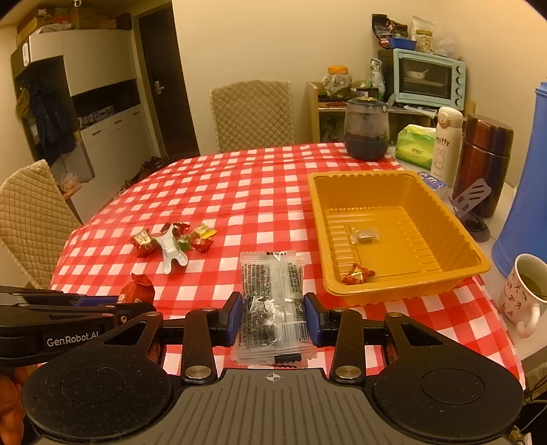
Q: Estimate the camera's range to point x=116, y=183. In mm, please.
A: 2317 mm
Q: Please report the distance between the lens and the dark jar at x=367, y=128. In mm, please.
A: 581 mm
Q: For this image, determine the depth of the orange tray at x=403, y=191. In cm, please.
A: 43.7 cm
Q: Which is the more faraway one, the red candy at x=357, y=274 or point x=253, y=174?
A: point x=253, y=174
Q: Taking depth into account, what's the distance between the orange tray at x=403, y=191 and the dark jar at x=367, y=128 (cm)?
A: 23.9 cm
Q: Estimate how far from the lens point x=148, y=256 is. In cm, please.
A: 42.0 cm
